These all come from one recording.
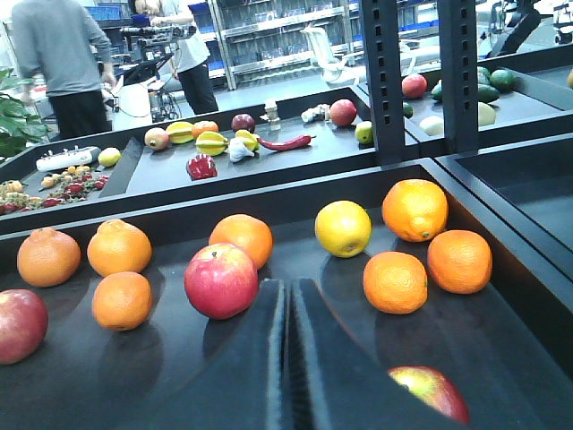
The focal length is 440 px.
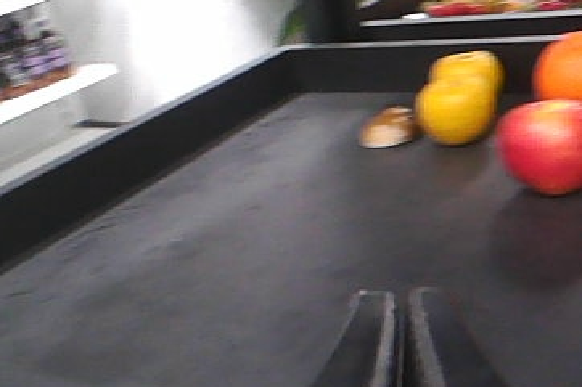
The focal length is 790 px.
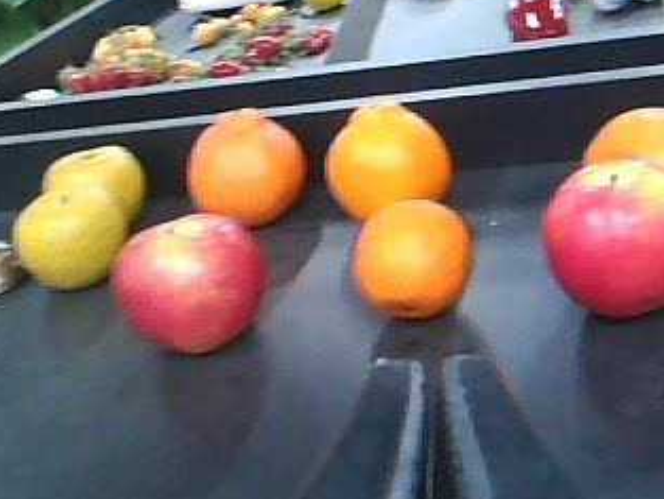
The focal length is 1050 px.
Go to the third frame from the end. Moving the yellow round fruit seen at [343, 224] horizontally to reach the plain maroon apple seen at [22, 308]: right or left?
left

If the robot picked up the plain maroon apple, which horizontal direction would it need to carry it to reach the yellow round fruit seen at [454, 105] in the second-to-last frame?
left

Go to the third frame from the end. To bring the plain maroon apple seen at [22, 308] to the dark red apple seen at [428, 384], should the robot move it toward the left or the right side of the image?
right

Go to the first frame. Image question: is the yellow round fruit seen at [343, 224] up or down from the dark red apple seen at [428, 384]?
up

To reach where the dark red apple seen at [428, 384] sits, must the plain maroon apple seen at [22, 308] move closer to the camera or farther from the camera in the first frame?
closer

